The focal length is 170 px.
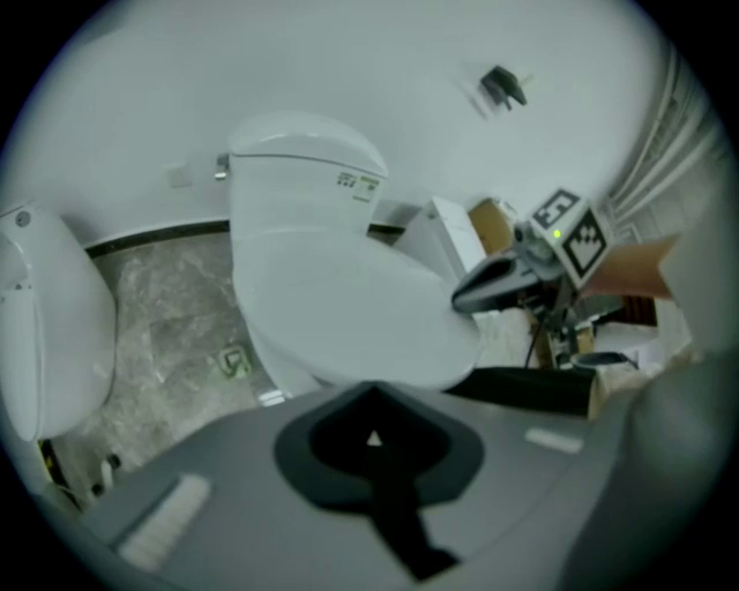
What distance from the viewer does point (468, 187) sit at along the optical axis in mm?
937

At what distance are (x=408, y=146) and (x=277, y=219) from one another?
62.3 cm

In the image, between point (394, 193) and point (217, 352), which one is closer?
point (217, 352)

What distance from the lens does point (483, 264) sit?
0.215 metres

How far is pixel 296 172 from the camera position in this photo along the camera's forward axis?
0.304m

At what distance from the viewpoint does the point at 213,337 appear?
55.7 centimetres

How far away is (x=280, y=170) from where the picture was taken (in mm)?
281

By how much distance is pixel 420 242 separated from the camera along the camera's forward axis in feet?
2.941

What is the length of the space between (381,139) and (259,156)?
1.703 ft

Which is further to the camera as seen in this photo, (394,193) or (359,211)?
(394,193)

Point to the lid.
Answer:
(345,311)

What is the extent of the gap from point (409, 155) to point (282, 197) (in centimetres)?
62.4

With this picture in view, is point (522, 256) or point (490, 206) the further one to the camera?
point (490, 206)

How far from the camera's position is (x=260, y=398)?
0.576 meters

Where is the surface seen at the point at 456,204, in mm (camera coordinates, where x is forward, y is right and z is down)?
(927, 520, -557)

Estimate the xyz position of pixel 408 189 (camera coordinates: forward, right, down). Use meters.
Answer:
(0.865, 0.204, -0.590)

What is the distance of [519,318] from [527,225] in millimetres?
3194

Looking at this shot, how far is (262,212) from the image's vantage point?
0.339 m
